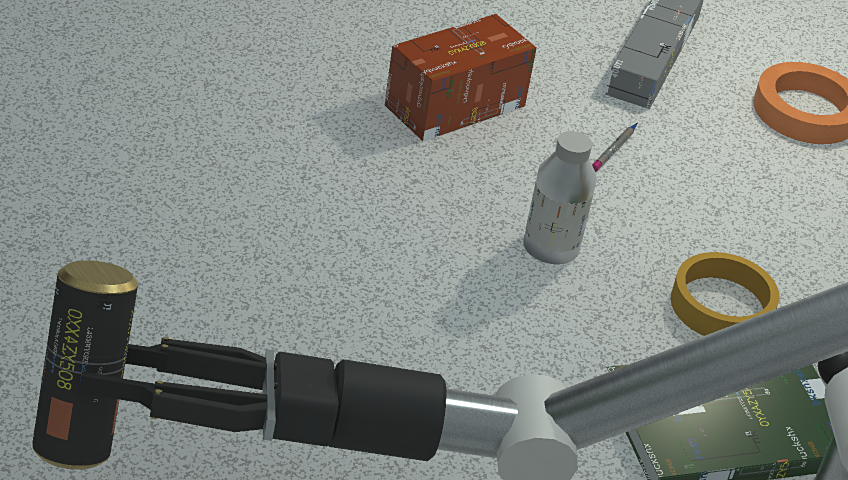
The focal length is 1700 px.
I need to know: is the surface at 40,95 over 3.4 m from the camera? No.
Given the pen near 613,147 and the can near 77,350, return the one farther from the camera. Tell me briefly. The pen, I'd say.
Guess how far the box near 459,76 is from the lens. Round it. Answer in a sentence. The camera is 1.6 m from the box near 459,76.
